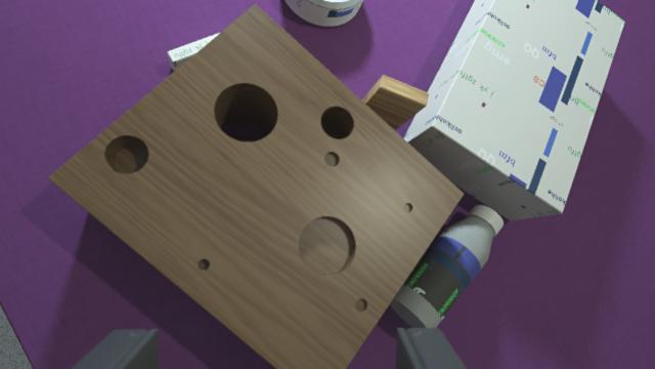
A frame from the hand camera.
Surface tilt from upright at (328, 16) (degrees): 0 deg
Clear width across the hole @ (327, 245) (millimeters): 40 millimetres
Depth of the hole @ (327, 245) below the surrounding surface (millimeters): 7 millimetres
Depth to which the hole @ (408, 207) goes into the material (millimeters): 3 millimetres
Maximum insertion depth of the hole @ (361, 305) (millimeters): 3 millimetres
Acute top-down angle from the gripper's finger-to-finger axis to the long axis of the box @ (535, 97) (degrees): 61 deg
